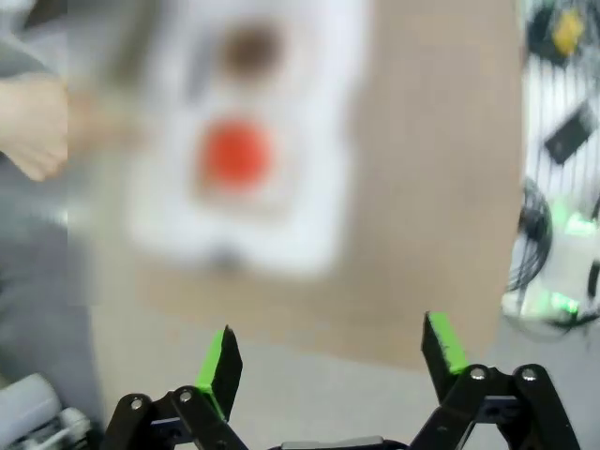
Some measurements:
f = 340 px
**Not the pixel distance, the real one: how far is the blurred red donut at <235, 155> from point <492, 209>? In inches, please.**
The distance of the blurred red donut at <235, 155> from point <492, 209> is about 14.8 inches.

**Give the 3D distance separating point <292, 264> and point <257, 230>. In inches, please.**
Point <292, 264> and point <257, 230> are 2.8 inches apart.

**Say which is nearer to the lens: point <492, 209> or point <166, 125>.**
Weighing point <492, 209> against point <166, 125> for camera distance, the nearer is point <492, 209>.

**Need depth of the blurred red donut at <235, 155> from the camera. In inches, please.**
From the look of it, the blurred red donut at <235, 155> is 19.1 inches from the camera.

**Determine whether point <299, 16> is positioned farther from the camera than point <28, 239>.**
No.

